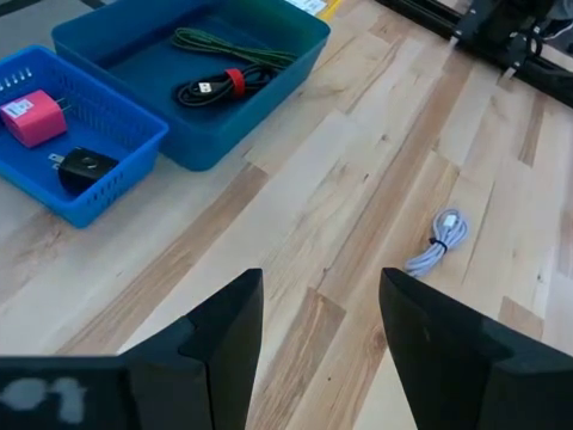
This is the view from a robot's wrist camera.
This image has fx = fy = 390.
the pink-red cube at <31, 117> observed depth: 331 millimeters
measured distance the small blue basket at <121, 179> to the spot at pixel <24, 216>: 86 millimeters
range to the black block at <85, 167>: 317 millimeters
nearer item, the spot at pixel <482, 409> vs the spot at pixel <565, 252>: the spot at pixel <482, 409>
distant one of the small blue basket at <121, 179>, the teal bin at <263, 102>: the teal bin
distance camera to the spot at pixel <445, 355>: 71 millimeters
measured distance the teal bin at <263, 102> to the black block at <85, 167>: 178 millimeters
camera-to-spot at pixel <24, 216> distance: 317 millimeters
